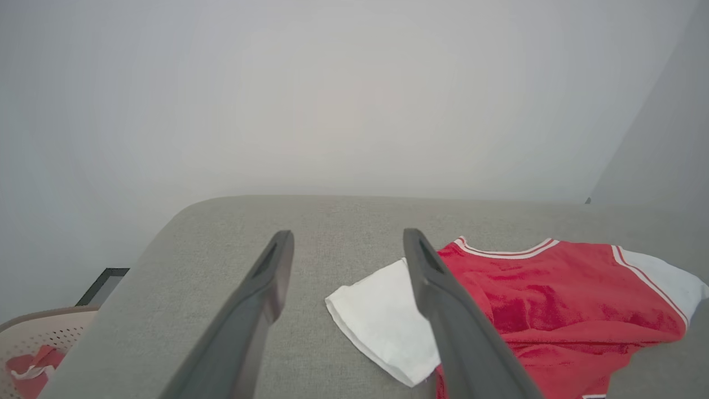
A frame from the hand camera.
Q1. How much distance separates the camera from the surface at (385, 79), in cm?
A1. 52.9 cm.

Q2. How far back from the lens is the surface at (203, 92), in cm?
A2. 49.9 cm.

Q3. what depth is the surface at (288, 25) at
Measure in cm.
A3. 45.7 cm.

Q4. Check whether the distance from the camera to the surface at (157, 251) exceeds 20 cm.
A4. Yes.

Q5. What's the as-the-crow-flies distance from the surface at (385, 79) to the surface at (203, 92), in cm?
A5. 34.4 cm.

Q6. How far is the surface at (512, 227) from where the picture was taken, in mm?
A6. 402 mm.

